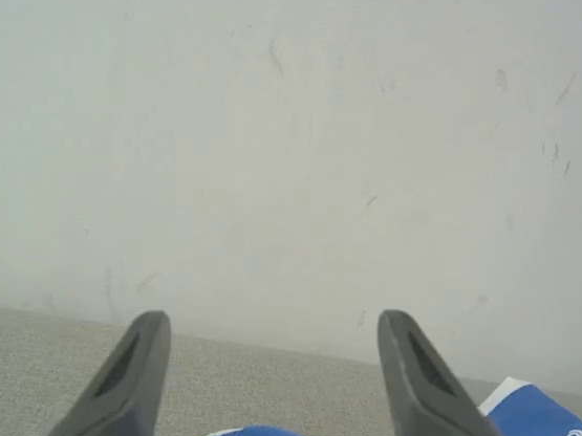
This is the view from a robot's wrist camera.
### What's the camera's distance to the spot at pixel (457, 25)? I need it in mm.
470 mm

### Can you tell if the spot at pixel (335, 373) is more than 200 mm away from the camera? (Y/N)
Y

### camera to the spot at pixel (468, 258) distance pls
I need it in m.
0.545 m

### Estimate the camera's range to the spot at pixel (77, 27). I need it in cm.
44.9 cm

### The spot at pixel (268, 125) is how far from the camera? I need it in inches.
19.1 in

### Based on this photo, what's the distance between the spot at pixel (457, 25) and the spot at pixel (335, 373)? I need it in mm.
321 mm

